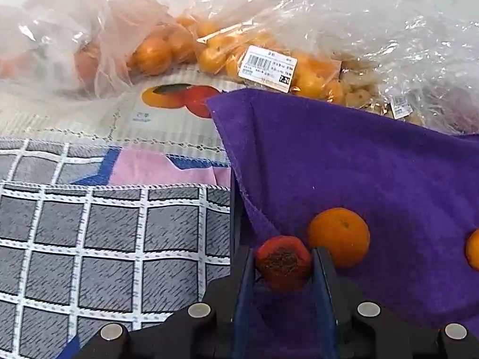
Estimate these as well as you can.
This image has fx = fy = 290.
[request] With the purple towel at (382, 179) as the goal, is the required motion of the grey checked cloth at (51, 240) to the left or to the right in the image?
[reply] right
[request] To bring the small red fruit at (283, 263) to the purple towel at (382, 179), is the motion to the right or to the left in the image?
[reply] right
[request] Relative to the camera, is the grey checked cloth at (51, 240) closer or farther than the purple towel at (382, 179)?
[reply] closer
